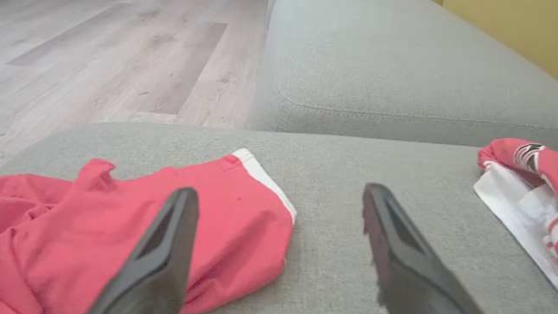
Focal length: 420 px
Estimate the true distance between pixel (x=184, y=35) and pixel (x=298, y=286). 1981 millimetres
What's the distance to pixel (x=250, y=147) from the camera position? 411 millimetres
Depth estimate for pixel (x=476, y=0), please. 1252 millimetres
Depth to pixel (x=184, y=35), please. 2054 millimetres
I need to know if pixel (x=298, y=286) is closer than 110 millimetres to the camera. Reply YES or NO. NO
